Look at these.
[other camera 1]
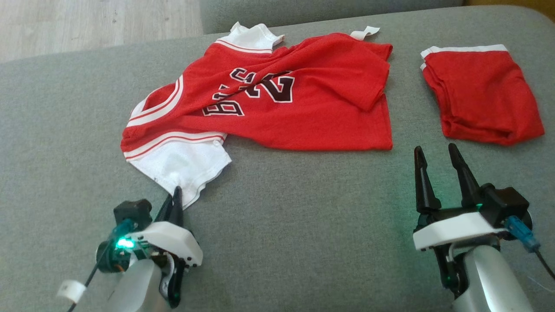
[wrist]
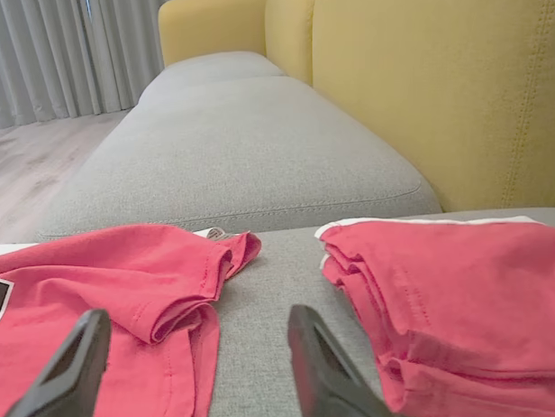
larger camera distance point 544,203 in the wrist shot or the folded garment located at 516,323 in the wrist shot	point 544,203 in the wrist shot
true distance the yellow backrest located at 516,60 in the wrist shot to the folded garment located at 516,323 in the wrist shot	39.0 cm
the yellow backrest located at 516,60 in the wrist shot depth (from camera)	52.4 cm
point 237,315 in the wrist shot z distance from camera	26.7 cm
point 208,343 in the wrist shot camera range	23.9 cm
